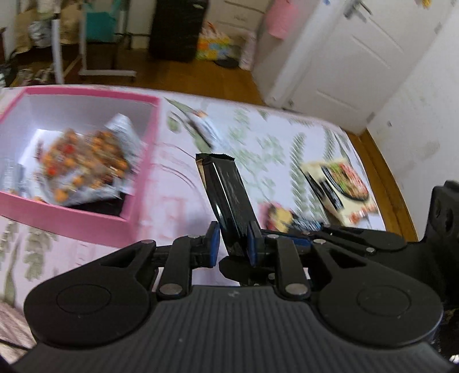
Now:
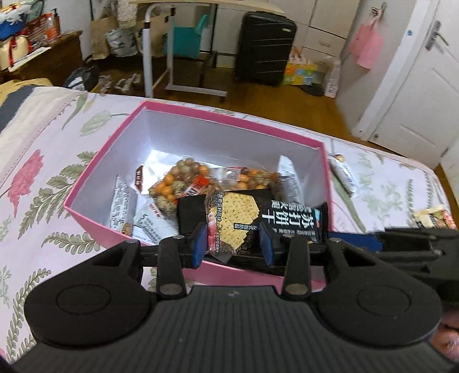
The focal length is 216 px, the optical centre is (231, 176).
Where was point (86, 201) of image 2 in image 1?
out of view
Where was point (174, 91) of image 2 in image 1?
[87, 76]
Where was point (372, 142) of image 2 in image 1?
[286, 108]
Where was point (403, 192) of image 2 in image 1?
[288, 145]
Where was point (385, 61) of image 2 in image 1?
[299, 29]
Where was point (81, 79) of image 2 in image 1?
[2, 75]
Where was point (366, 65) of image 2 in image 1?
[279, 35]
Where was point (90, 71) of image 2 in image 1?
[10, 67]
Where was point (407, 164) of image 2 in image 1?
[301, 120]
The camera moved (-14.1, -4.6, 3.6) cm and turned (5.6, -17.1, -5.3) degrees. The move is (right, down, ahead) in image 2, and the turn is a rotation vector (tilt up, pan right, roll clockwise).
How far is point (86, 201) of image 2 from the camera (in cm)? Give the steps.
In image 1: out of view, so can't triangulate
Estimated depth ≈ 21.7 cm
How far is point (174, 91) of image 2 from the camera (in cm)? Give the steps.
In image 1: (87, 76)
Lens distortion: too large to triangulate
Estimated depth ≈ 126.5 cm
